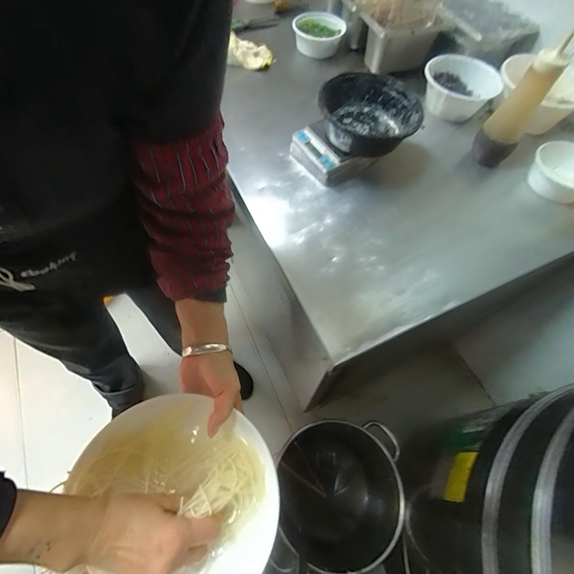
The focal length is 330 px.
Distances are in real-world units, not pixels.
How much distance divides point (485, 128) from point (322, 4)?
1.808 feet

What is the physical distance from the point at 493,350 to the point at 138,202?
131.3cm

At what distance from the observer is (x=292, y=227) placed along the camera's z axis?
529 mm

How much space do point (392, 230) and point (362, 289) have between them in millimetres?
136

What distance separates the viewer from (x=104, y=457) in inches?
14.91

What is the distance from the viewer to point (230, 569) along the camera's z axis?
35.1 cm

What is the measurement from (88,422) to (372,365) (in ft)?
3.49

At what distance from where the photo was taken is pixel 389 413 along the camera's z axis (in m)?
1.21

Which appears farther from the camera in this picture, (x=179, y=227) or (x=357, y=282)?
(x=357, y=282)

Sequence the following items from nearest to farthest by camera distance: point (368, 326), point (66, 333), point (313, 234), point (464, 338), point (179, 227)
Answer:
point (179, 227), point (368, 326), point (313, 234), point (66, 333), point (464, 338)

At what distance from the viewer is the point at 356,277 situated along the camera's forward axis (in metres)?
0.49

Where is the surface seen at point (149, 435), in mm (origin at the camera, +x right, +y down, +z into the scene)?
(-169, 183, 407)

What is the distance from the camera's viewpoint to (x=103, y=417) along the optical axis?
3.723ft

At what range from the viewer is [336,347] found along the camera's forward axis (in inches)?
16.63

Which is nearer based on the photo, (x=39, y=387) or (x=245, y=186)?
(x=245, y=186)

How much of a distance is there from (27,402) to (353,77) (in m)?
1.38

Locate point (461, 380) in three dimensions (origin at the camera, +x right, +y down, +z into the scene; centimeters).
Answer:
(72.4, 38.9, 135.4)

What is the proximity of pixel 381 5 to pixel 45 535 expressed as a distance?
0.95 m

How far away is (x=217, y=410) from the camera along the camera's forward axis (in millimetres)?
392

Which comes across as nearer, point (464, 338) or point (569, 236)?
point (569, 236)

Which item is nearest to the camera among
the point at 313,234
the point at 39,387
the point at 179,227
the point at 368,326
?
the point at 179,227

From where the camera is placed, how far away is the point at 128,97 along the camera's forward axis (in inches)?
8.79

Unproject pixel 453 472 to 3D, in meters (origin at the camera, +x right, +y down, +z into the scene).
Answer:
(0.310, 0.345, 0.606)
